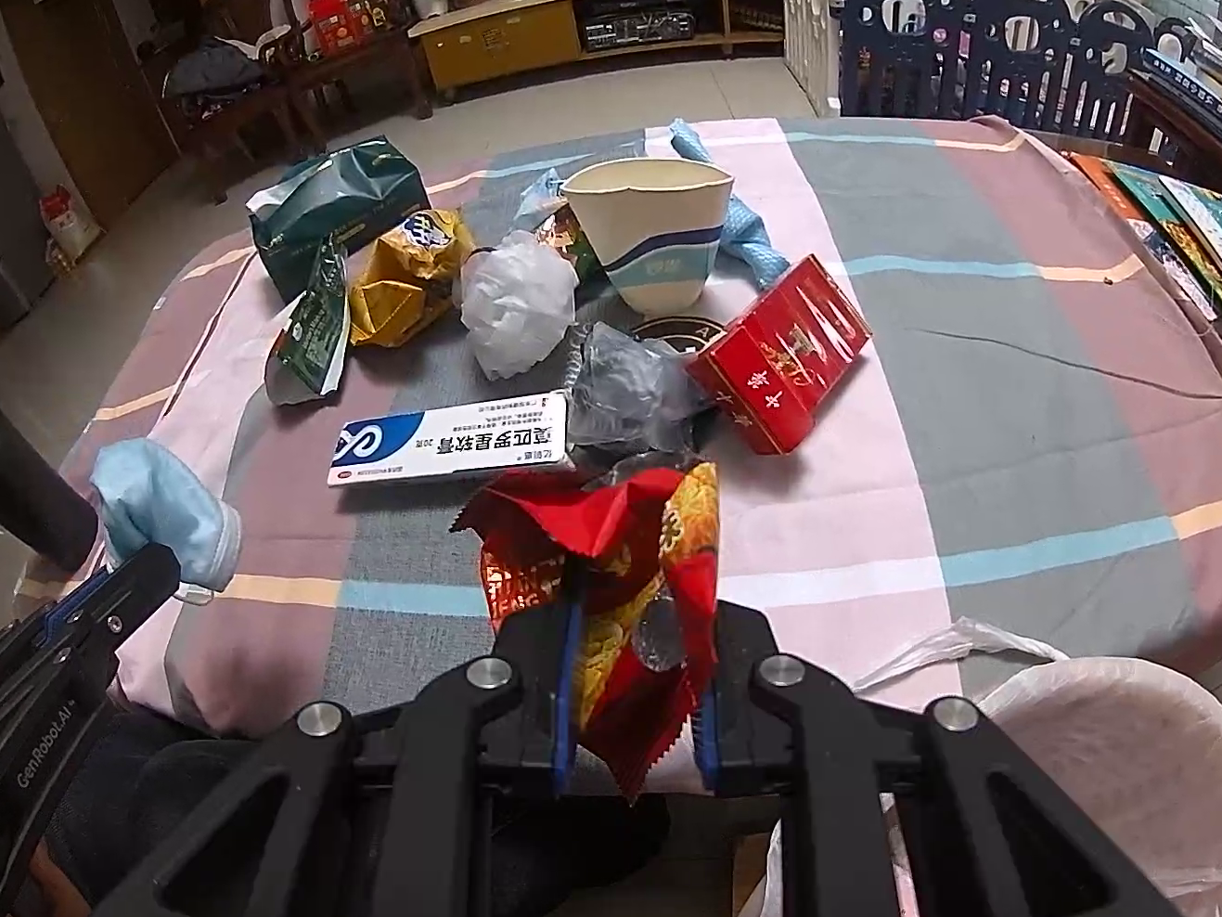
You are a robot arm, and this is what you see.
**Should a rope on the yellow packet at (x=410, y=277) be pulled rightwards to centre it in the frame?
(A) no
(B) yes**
(B)

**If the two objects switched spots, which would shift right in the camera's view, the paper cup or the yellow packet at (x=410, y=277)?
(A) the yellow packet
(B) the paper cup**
(A)

